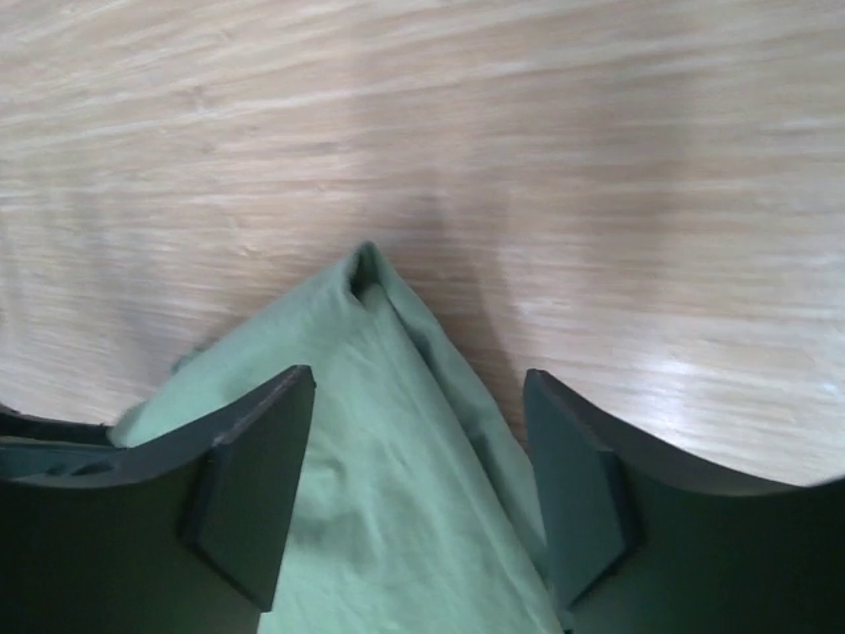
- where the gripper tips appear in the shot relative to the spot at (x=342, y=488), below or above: above
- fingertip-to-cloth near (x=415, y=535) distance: 12 centimetres
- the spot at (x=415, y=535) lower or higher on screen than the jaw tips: lower
